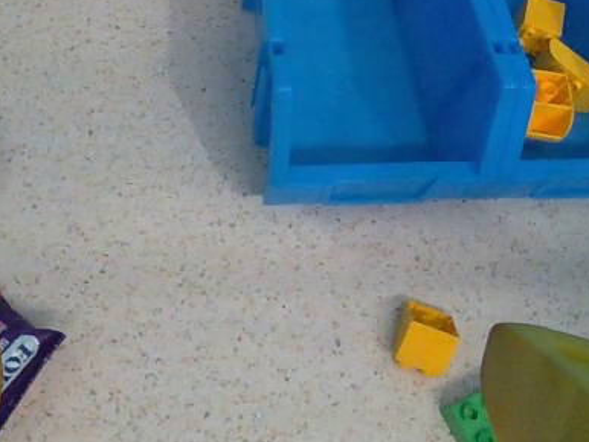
**If you spun the picture half a turn, which of the green lego seen at column 470, row 424 or the yellow lego seen at column 426, row 336 would sit lower in the frame?**
the yellow lego

**Coming at the yellow lego seen at column 426, row 336 from the side opposite the gripper: is that from the right or left in the image?**
right

